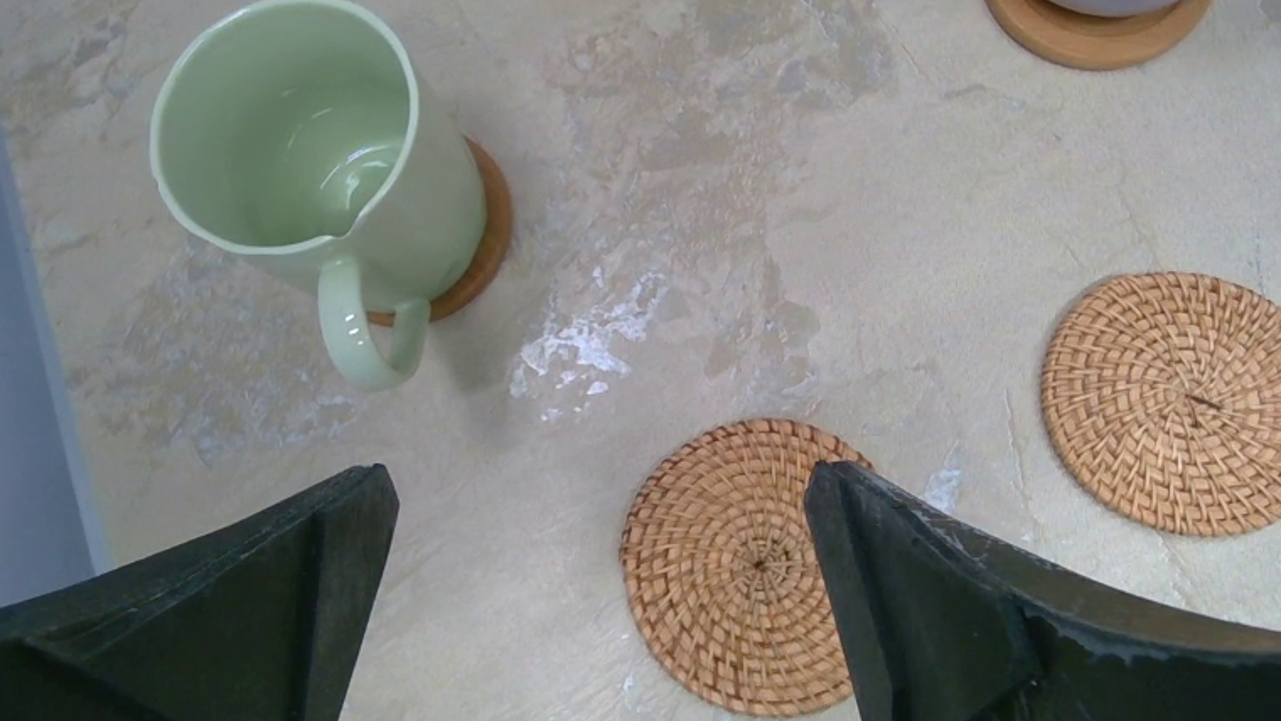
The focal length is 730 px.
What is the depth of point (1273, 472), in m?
0.255
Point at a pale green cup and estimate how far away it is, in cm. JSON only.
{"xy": [310, 157], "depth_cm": 28.3}
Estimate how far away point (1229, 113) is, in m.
0.283
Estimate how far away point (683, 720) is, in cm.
26.5
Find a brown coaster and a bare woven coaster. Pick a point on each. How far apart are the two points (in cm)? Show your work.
Brown coaster: at (1084, 41), depth ~ 28.9 cm
Bare woven coaster: at (1189, 389), depth ~ 26.1 cm
Offset in the image plane ~ 14.1 cm
Depth offset = 28.9 - 26.1 = 2.8 cm
Total distance = sqrt(offset in the image plane**2 + depth offset**2) = sqrt(14.1**2 + 2.8**2) = 14.4 cm
